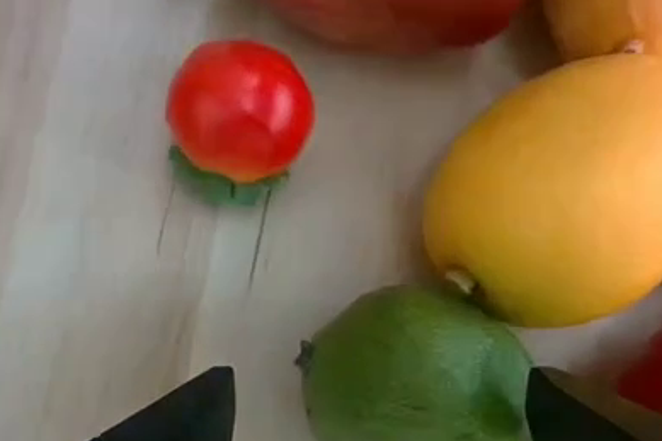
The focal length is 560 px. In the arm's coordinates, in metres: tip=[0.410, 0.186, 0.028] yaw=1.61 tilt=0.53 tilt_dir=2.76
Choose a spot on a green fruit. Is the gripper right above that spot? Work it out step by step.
Green fruit: pixel (416, 366)
Going straight down, the gripper lands at: (396, 396)
Error right in the image ~ 0.002 m
Error up in the image ~ 0.006 m
Image right, in the arm's axes = (cos(yaw), sin(yaw)) = (cos(1.61), sin(1.61)) = (-0.039, 0.999)
Image up, in the arm's axes = (-sin(yaw), cos(yaw)) = (-0.999, -0.039)
Move = error right * image right + error up * image up = 0.002 * (-0.039, 0.999) + 0.006 * (-0.999, -0.039) = (-0.006, 0.002) m
Target = tip + move = (0.410, 0.186) + (-0.006, 0.002) = (0.404, 0.188) m
Length of the move = sqrt((-0.006)**2 + 0.002**2) = 0.006 m
Lined up (within 0.02 m)? 0.006 < 0.02, so yes
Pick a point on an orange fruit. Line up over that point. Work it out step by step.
Orange fruit: pixel (577, 181)
Going straight down, the gripper lands at: (396, 396)
Error right in the image ~ 0.033 m
Error up in the image ~ 0.042 m
Image right, in the arm's axes = (cos(yaw), sin(yaw)) = (cos(1.61), sin(1.61)) = (-0.039, 0.999)
Image up, in the arm's axes = (-sin(yaw), cos(yaw)) = (-0.999, -0.039)
Move = error right * image right + error up * image up = 0.033 * (-0.039, 0.999) + 0.042 * (-0.999, -0.039) = (-0.043, 0.031) m
Target = tip + move = (0.410, 0.186) + (-0.043, 0.031) = (0.367, 0.217) m
Length of the move = sqrt((-0.043)**2 + 0.031**2) = 0.053 m
Lined up to begin with (within 0.02 m)? 0.053 >= 0.02, so no
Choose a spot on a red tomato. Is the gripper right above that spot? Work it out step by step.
Red tomato: pixel (240, 108)
Going straight down, the gripper lands at: (396, 396)
Error right in the image ~ -0.032 m
Error up in the image ~ 0.059 m
Image right, in the arm's axes = (cos(yaw), sin(yaw)) = (cos(1.61), sin(1.61)) = (-0.039, 0.999)
Image up, in the arm's axes = (-sin(yaw), cos(yaw)) = (-0.999, -0.039)
Move = error right * image right + error up * image up = -0.032 * (-0.039, 0.999) + 0.059 * (-0.999, -0.039) = (-0.058, -0.034) m
Target = tip + move = (0.410, 0.186) + (-0.058, -0.034) = (0.352, 0.152) m
Length of the move = sqrt((-0.058)**2 + (-0.034)**2) = 0.067 m
Lined up (within 0.02 m)? 0.067 >= 0.02, so no
